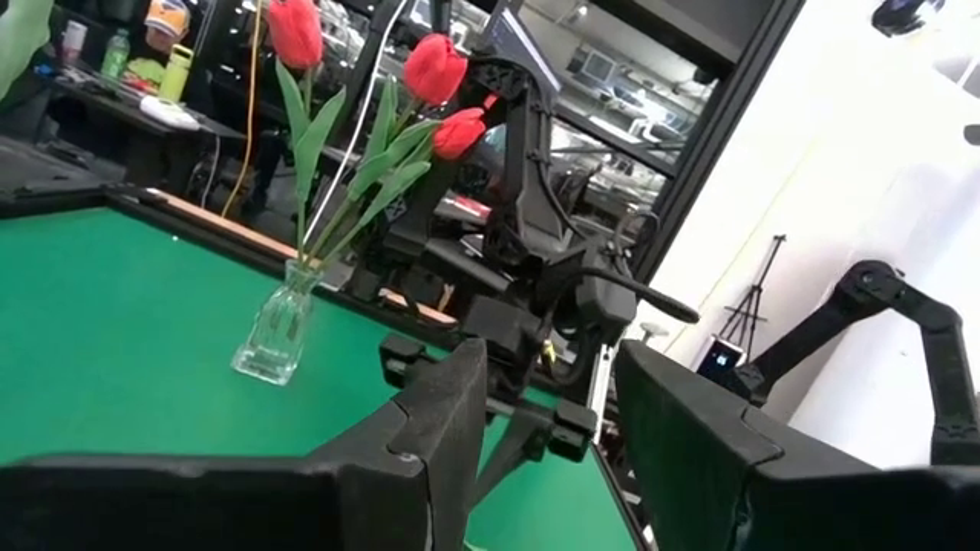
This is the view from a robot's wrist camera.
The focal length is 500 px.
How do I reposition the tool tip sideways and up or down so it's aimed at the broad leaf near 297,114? left 0.16 metres / up 0.05 metres
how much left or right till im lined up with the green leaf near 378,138 left 0.10 metres
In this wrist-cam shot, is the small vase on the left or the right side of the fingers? left
